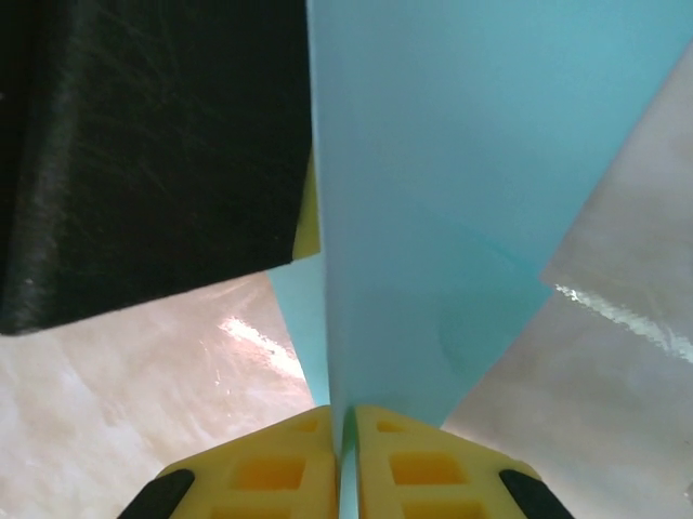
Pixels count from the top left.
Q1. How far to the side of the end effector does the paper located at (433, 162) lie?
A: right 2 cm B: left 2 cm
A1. A: right 2 cm

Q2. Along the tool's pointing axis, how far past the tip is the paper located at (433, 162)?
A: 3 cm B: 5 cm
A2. A: 3 cm

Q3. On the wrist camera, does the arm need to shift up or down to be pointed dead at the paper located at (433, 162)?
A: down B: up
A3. B: up

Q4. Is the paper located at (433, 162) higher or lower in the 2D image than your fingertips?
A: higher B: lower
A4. A: higher

